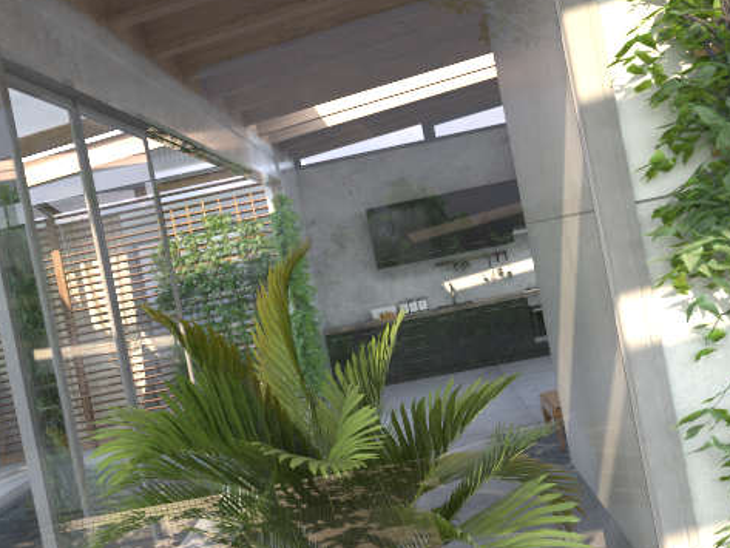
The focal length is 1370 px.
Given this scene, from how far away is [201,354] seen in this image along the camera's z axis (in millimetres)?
3233

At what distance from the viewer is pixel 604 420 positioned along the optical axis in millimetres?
3206

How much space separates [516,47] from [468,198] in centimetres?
36

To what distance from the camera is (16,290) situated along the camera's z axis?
3246mm

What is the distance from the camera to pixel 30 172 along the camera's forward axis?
3.24 meters

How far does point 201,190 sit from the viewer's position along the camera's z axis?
3225 mm

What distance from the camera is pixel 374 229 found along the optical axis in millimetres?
3213

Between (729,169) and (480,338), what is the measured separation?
66 cm

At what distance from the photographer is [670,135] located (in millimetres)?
3043

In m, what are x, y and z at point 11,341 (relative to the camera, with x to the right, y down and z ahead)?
(-0.85, 0.16, 3.25)

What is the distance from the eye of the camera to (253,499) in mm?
3236

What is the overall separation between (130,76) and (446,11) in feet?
2.47

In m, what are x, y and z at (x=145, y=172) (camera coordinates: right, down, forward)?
(-0.52, -0.24, 3.23)

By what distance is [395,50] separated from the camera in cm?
320

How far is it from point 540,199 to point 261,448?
87 cm

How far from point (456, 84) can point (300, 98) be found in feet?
1.18

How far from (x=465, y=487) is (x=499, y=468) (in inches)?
3.5

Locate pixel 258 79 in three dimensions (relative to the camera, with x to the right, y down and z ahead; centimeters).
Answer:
(-25, -46, 322)
